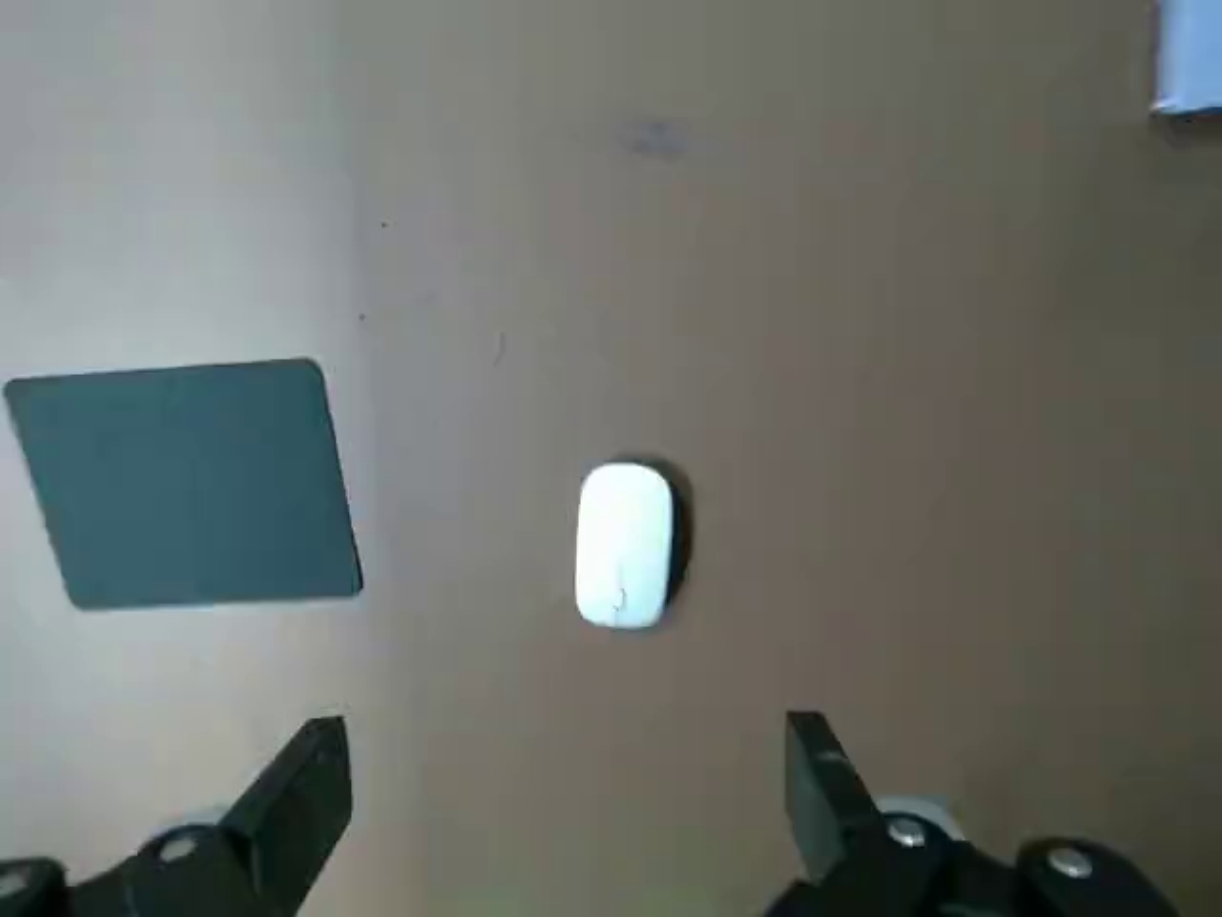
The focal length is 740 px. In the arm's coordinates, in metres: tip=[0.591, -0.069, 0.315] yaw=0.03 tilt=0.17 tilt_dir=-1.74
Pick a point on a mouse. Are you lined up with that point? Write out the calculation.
Mouse: pixel (625, 545)
Spot straight below the gripper: (617, 411)
Error right in the image ≈ 0.005 m
Error up in the image ≈ -0.079 m
Image right, in the arm's axes = (cos(yaw), sin(yaw)) = (cos(0.03), sin(0.03)) = (1.000, 0.030)
Image up, in the arm's axes = (-sin(yaw), cos(yaw)) = (-0.030, 1.000)
Move = error right × image right + error up × image up = 0.005 × (1.000, 0.030) + (-0.079) × (-0.030, 1.000) = (0.007, -0.079) m
Goal = tip + move = (0.591, -0.069) + (0.007, -0.079) = (0.598, -0.148) m
Length of the move = √(0.007² + (-0.079)²) = 0.079 m
Lined up (within 0.02 m)? 0.079 ≥ 0.02, so no
